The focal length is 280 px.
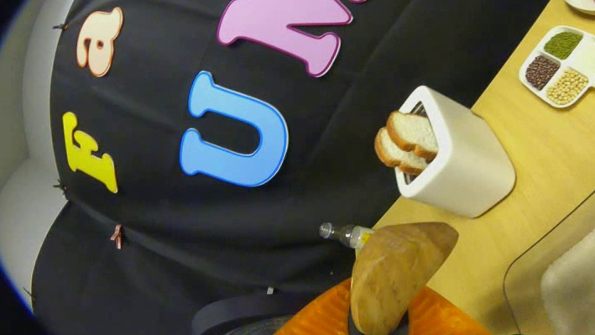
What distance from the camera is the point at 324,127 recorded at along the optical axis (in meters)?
0.64

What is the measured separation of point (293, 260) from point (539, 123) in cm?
89.4

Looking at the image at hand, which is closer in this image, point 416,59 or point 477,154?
point 477,154

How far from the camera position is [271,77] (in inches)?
22.99

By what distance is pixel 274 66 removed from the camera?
0.57 metres

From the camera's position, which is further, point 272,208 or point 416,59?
point 272,208

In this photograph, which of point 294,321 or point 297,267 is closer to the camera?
point 294,321

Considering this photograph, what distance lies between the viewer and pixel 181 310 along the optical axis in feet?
3.25

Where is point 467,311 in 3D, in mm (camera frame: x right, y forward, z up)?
(253, 320, -277)

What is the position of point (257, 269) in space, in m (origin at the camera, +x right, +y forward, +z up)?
(-0.176, 0.970, -0.437)

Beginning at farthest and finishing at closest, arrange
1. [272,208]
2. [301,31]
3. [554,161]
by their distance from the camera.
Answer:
[272,208]
[301,31]
[554,161]

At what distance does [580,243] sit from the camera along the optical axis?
16.6 cm

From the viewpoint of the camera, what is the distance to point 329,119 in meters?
0.63

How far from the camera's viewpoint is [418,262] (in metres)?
0.09

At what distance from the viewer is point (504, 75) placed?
407 mm

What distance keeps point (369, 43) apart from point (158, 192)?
0.79 meters

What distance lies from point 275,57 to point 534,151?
55.2 centimetres

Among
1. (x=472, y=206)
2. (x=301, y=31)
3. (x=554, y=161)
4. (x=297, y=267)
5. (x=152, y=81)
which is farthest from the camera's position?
(x=297, y=267)

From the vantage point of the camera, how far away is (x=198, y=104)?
630 millimetres

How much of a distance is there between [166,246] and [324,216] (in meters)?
0.66

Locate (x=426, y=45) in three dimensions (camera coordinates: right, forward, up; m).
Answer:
(0.271, 0.497, 0.313)

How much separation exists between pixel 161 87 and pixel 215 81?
0.17m

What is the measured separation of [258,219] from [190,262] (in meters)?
0.42
